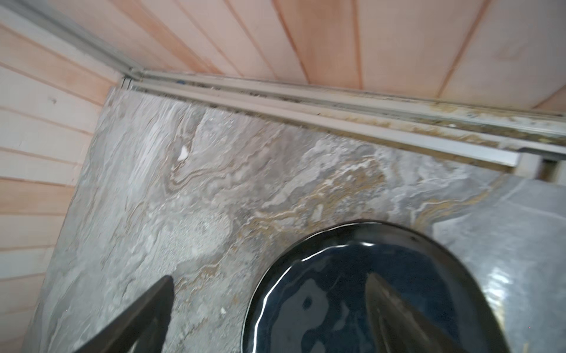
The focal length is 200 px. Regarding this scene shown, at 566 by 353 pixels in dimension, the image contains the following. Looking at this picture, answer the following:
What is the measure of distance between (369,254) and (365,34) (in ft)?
0.53

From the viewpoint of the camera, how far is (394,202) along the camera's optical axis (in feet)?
0.51

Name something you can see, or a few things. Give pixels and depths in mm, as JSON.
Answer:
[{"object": "plate", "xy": [352, 290], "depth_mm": 147}]

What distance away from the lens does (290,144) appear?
0.21 metres

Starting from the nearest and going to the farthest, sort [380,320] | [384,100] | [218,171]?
[380,320]
[384,100]
[218,171]

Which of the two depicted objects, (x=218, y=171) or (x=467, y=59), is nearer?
(x=467, y=59)

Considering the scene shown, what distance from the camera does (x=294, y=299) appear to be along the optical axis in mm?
162

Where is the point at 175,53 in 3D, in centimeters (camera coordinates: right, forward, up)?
(-15.7, 33.5, 18.9)

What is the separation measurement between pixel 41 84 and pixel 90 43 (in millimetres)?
117

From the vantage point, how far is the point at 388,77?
19.3 centimetres

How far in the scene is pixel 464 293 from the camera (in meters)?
0.11

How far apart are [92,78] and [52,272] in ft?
1.32

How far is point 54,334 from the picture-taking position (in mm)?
378

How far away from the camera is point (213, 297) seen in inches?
8.56

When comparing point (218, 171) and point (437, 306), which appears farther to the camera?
point (218, 171)

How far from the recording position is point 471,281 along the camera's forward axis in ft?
0.37

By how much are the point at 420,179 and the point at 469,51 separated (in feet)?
0.30

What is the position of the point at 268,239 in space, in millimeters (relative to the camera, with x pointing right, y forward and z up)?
(-1, 200, -63)
